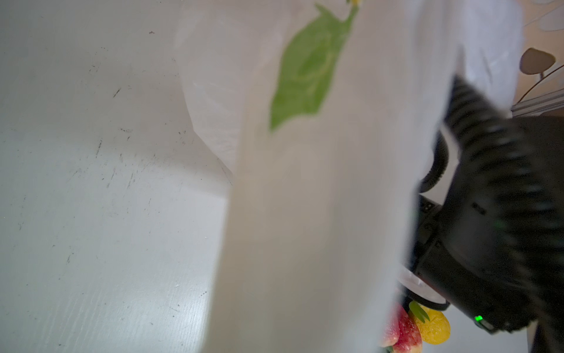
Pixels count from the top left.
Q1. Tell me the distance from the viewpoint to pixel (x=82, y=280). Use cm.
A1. 21.1 cm

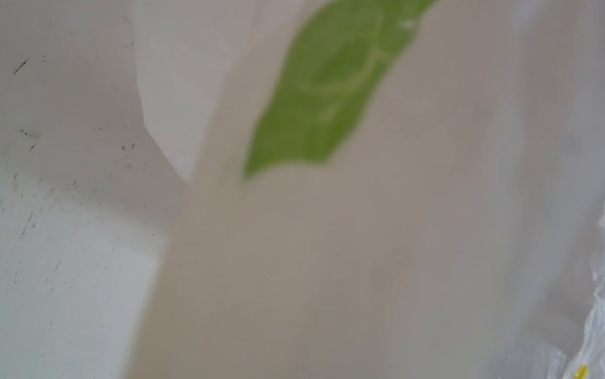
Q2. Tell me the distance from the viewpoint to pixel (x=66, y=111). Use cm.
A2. 25.0 cm

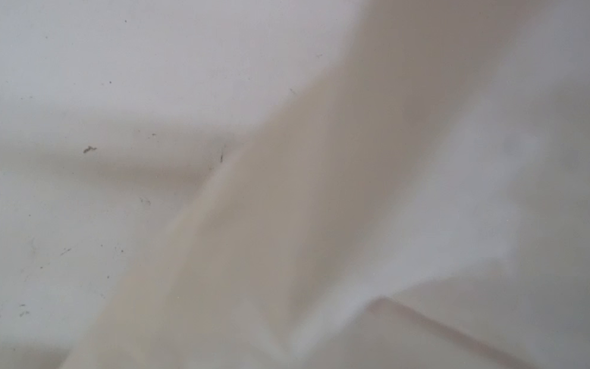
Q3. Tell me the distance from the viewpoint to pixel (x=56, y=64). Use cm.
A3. 21.2 cm

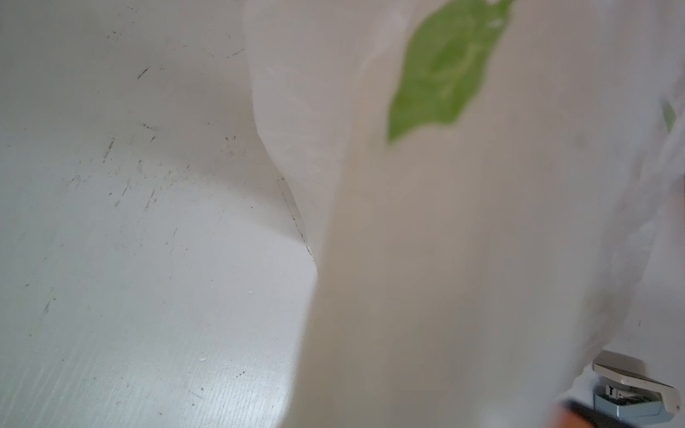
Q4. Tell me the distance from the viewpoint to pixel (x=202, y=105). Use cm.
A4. 25.8 cm

